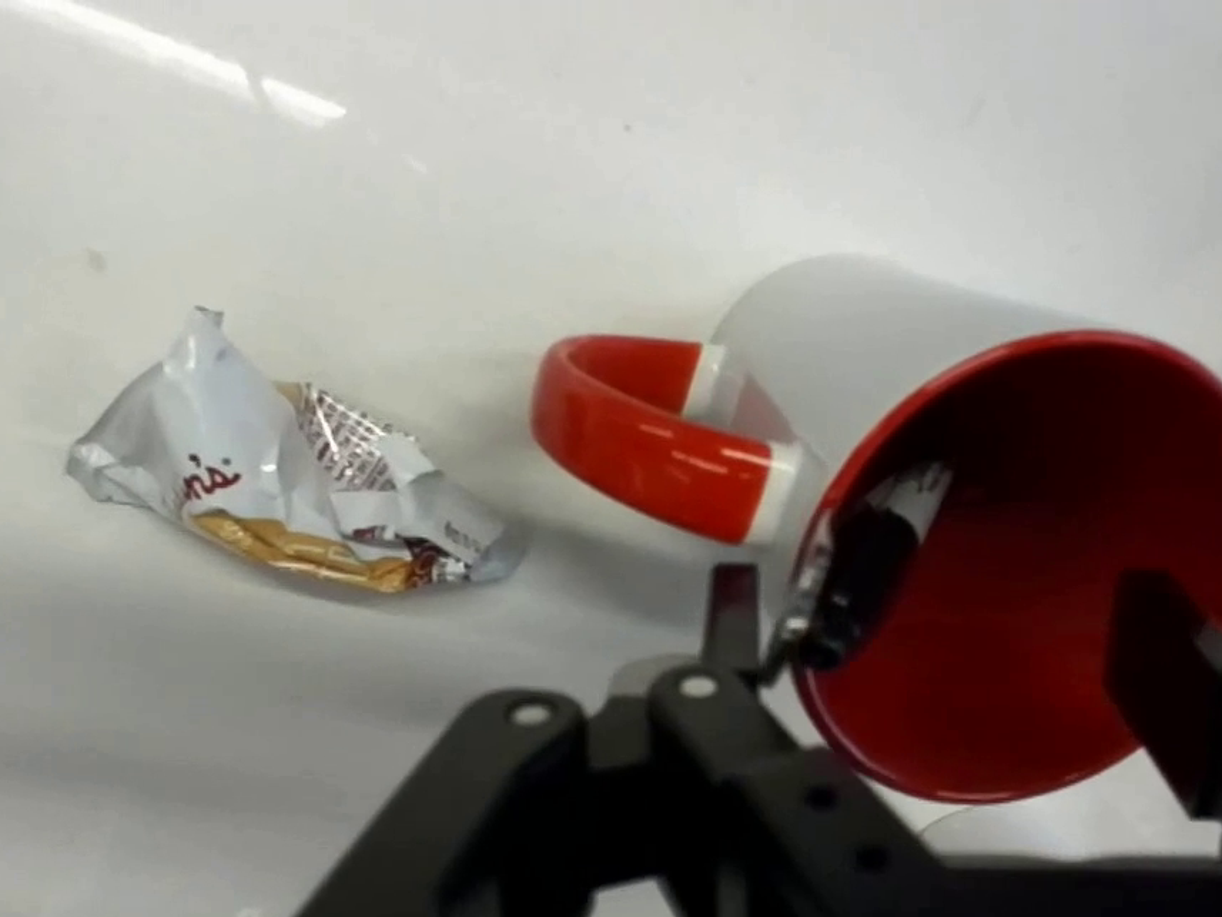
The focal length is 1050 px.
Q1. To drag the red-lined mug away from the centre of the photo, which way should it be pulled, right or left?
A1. right

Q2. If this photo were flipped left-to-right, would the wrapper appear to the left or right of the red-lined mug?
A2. right

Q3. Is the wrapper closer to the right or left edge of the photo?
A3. left

